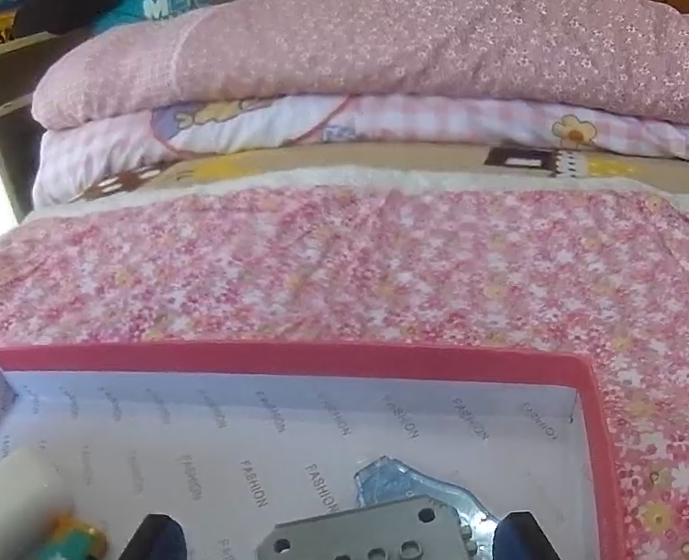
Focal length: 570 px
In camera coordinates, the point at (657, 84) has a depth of 20.8 in.
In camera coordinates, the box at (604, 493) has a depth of 5.9 in.
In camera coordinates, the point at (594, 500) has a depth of 6.1 in.
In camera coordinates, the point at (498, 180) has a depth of 18.4 in.
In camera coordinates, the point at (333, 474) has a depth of 7.8 in.
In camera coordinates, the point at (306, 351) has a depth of 8.5 in.
